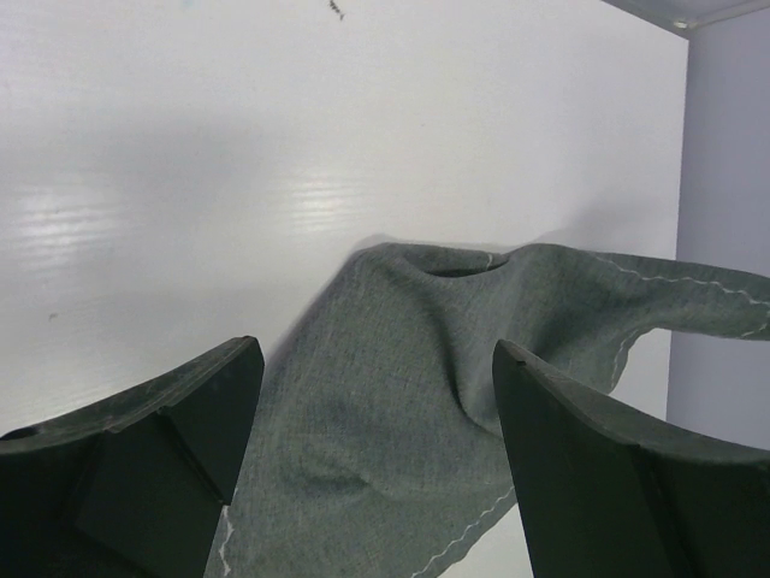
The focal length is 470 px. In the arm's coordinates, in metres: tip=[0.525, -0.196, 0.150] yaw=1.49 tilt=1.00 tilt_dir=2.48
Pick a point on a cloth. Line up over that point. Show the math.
Cloth: pixel (375, 475)
Spot straight below the gripper: (217, 300)
Error right in the picture ≈ 0.094 m
Error up in the picture ≈ -0.123 m
Picture right, in the arm's axes = (cos(yaw), sin(yaw)) = (cos(1.49), sin(1.49)) = (0.081, 0.997)
Picture up, in the arm's axes = (-sin(yaw), cos(yaw)) = (-0.997, 0.081)
Move = error right * picture right + error up * picture up = 0.094 * (0.081, 0.997) + (-0.123) * (-0.997, 0.081) = (0.130, 0.084) m
Goal = tip + move = (0.525, -0.196) + (0.130, 0.084) = (0.655, -0.112) m
Distance to move = sqrt(0.130^2 + 0.084^2) = 0.155 m
Lined up to begin with (within 0.02 m)? 0.155 >= 0.02, so no
